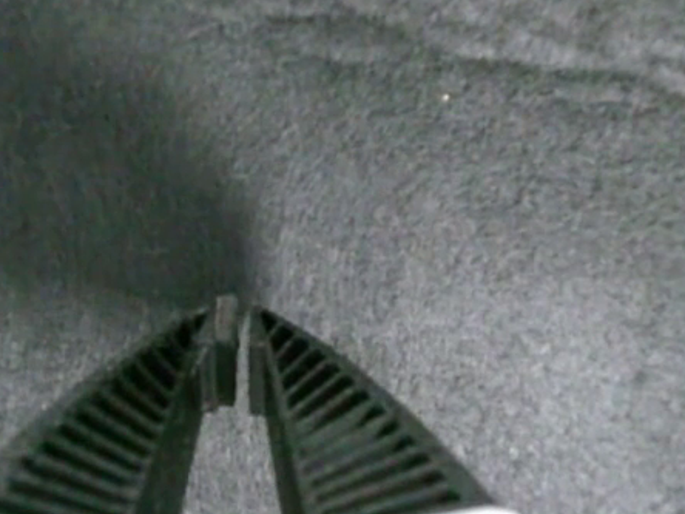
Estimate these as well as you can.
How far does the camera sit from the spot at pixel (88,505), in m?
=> The spot at pixel (88,505) sits about 0.082 m away.
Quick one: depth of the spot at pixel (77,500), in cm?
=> About 8.2 cm.
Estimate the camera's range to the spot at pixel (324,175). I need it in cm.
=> About 12.3 cm.
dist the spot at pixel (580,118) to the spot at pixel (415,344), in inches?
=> About 1.9 in apart.
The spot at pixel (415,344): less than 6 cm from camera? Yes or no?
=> No
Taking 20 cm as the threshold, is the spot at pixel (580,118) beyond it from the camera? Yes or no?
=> No
